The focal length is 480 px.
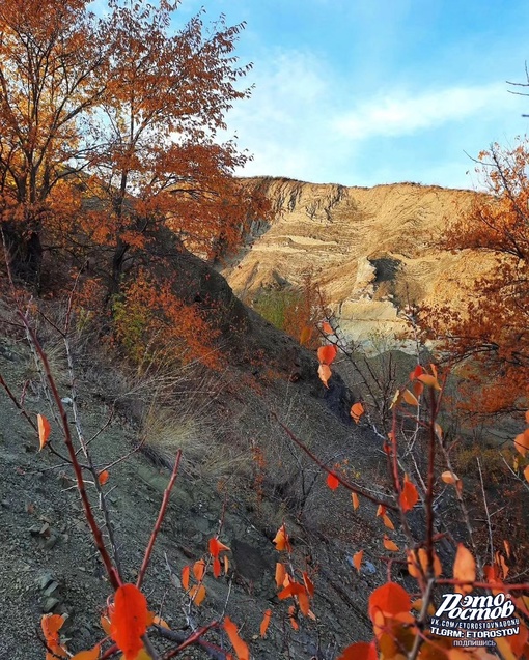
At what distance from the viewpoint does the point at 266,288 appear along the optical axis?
33125 mm

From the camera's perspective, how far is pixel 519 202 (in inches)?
295

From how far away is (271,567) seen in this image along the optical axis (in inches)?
170

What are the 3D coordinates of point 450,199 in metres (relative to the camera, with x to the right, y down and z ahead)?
(12.27, -8.61, 31.48)

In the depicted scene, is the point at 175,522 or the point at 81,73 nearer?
the point at 175,522

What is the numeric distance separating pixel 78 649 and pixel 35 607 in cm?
30

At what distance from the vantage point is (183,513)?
14.5ft

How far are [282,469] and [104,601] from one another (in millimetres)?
3759

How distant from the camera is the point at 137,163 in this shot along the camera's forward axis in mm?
8500

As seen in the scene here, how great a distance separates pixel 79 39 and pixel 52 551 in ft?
29.1

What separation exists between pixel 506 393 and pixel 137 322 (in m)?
7.07

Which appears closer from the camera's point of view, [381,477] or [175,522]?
[175,522]

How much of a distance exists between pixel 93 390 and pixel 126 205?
15.5ft

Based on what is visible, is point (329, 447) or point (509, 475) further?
point (509, 475)

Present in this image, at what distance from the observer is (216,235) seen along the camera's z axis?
9484 mm

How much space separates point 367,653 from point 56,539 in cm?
287

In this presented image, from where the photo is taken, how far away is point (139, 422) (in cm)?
573

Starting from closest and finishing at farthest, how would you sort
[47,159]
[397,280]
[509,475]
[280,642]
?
[280,642] → [47,159] → [509,475] → [397,280]

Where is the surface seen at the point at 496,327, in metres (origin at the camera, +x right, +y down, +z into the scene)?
(4.36, -0.04, 8.99)

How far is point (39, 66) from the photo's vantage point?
852cm

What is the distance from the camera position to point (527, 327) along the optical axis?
8.69m

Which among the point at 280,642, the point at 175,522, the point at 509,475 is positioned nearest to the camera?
the point at 280,642

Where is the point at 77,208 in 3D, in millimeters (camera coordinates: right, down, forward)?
(-3521, -2282, 8984)
